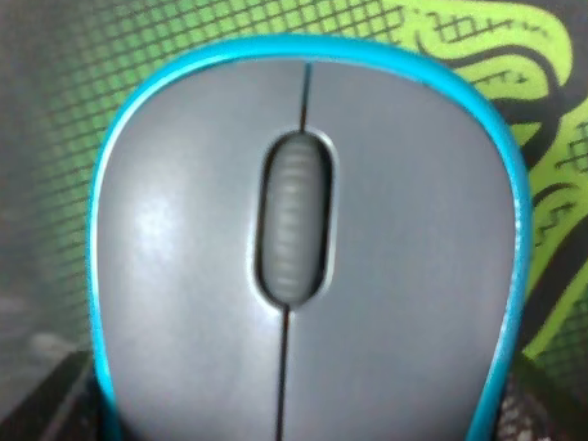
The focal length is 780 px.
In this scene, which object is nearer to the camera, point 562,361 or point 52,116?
point 52,116

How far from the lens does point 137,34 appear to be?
0.179 meters

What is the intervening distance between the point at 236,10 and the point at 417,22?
0.137ft

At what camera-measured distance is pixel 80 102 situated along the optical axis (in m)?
0.183

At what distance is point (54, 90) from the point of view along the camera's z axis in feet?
0.596

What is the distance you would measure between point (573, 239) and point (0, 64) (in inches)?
5.63

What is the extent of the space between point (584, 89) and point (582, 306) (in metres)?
0.054

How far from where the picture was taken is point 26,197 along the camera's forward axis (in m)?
0.188

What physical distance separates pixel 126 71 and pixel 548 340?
0.124 meters

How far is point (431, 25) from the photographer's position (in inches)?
7.14

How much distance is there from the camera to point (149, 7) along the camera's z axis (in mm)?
178

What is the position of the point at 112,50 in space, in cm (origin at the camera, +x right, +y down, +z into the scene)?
(-4.2, -3.9, 18.0)

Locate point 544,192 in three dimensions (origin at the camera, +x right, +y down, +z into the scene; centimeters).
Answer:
(6.0, -0.7, 19.3)

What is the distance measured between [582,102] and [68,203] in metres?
0.124

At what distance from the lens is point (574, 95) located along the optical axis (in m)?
0.187

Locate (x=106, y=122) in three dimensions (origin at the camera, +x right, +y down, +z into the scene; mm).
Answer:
(-45, -23, 184)

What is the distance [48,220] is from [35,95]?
30mm

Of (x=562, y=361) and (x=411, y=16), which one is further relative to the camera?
(x=562, y=361)

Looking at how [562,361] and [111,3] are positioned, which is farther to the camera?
[562,361]

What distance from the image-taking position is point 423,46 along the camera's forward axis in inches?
7.21

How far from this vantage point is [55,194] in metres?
0.188
